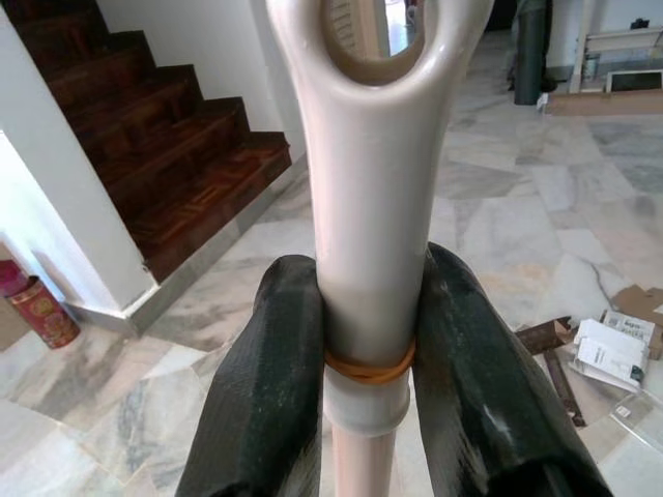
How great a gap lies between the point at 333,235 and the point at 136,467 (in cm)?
113.0

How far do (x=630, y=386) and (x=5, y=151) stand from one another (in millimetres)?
1502

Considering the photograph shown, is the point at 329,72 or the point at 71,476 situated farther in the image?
the point at 71,476

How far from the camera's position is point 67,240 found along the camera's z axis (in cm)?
114.5

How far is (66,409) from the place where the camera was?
1144 mm

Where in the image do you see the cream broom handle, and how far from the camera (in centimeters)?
(367, 207), 6.5 centimeters

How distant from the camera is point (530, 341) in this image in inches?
38.72

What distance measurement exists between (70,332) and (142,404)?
461 mm

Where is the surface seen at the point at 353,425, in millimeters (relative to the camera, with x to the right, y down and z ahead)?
(5, 42, 100)

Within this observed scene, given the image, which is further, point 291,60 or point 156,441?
point 156,441

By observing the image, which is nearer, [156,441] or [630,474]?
[630,474]

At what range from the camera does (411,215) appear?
0.222 ft

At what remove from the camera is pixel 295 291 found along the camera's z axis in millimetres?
77

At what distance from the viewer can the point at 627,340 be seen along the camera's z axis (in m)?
0.91

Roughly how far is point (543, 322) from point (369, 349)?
3.719ft

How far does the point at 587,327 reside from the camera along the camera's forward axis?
939 millimetres

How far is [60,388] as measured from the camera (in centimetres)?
121.2

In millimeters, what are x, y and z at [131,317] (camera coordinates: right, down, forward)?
(-630, 215, 1292)
